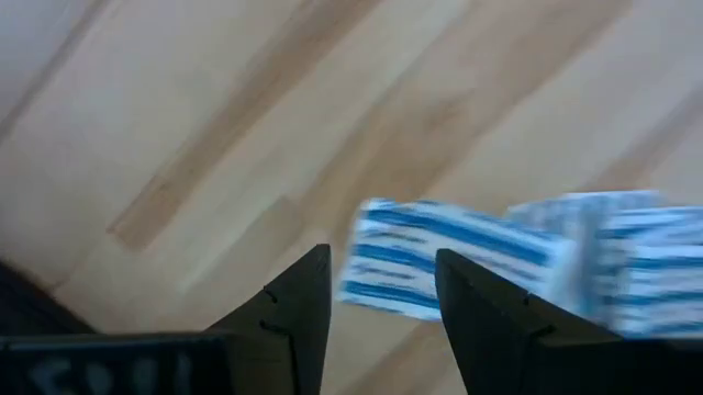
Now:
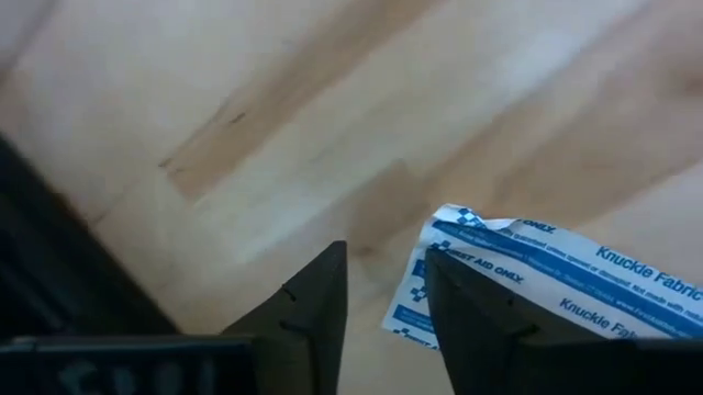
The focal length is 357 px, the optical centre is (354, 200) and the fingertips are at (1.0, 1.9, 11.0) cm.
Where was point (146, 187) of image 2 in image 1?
[99, 249]
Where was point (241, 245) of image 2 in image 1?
[179, 277]
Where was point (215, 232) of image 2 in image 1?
[158, 271]
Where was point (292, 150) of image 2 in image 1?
[205, 202]
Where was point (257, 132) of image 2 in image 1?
[178, 193]
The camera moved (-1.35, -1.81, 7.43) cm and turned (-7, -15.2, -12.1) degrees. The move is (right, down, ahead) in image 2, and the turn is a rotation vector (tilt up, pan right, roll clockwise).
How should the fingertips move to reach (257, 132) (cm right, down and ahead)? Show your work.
In image 1: (178, 193)
Lens distortion: too large to triangulate
Depth by eye: about 9.6 cm
Right of the camera = (x - centre x) * depth / focal length = (257 - 354) * 9.6 / 357 = -2.6 cm
Down from the camera = (y - centre y) * depth / focal length = (132 - 200) * 9.6 / 357 = -1.8 cm
Offset = (right, down, depth) - fingertips = (-2.6, -1.8, 9.6) - (1.0, 1.9, 11.0) = (-3.6, -3.7, -1.4) cm
Is that point where the fingertips would close? no
